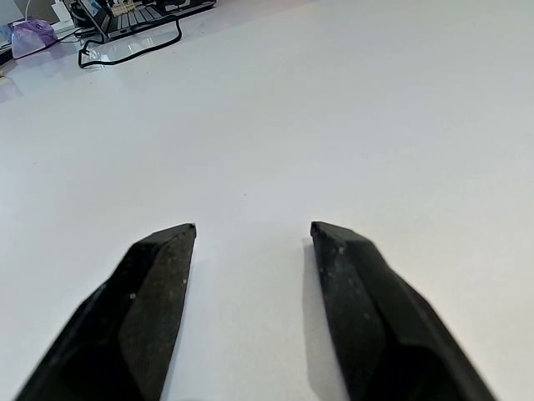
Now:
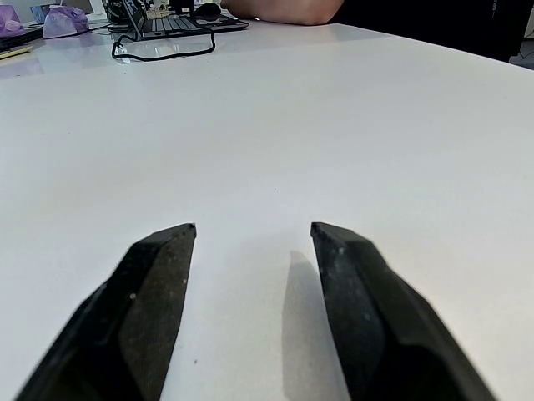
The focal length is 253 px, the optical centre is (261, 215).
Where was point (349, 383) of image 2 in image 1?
on the gripper
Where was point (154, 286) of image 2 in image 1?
on the gripper
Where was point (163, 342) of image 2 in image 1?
on the gripper
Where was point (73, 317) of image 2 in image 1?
on the gripper
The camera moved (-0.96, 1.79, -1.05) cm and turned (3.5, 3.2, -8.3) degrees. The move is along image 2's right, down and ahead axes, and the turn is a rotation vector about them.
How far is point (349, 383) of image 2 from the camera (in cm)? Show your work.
In image 1: it moves with the camera, so can't triangulate
Depth by eye ≈ 6.8 cm
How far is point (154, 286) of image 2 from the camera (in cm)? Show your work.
In image 1: it moves with the camera, so can't triangulate
Depth by eye ≈ 6.7 cm
